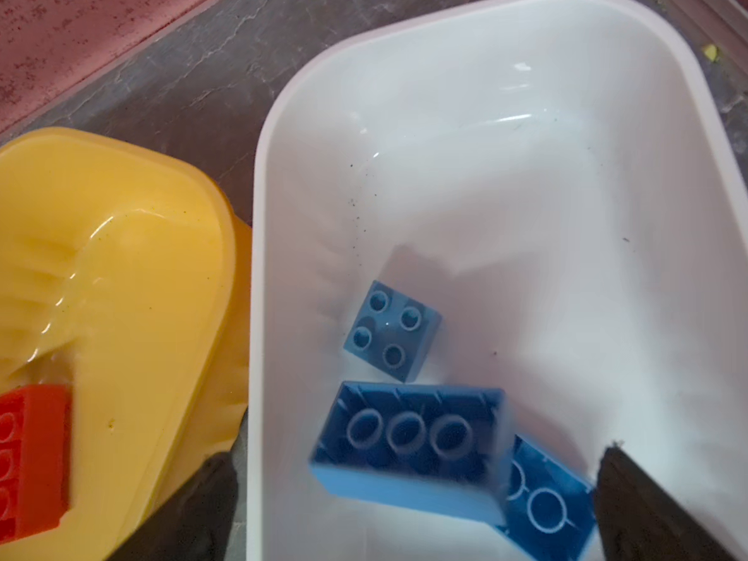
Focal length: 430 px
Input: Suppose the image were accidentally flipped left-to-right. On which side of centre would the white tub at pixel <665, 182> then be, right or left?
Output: Left.
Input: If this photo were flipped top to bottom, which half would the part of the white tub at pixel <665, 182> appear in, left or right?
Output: Right.
